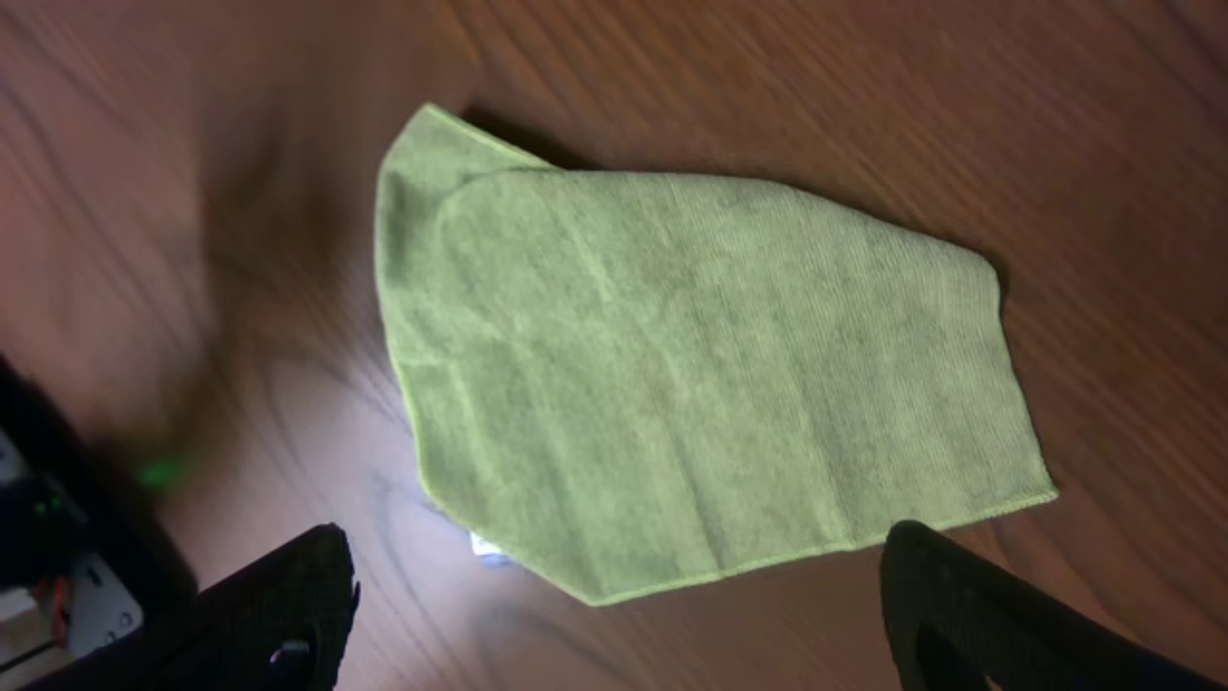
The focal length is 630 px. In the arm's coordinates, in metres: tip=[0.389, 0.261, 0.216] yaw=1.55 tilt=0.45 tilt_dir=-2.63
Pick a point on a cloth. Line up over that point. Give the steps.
Cloth: at (701, 361)
Going straight down, the gripper lands at: (717, 396)
Error right in the picture ≈ -0.007 m
Error up in the picture ≈ 0.017 m
Picture right, in the arm's axes = (cos(yaw), sin(yaw)) = (cos(1.55), sin(1.55)) = (0.021, 1.000)
Picture up, in the arm's axes = (-sin(yaw), cos(yaw)) = (-1.000, 0.021)
Move = error right · picture right + error up · picture up = -0.007 · (0.021, 1.000) + 0.017 · (-1.000, 0.021) = (-0.017, -0.007) m
Target = tip + move = (0.389, 0.261) + (-0.017, -0.007) = (0.372, 0.254) m
Distance to move = √((-0.017)² + (-0.007)²) = 0.018 m
Lined up to begin with (within 0.02 m)? 0.018 < 0.02, so yes
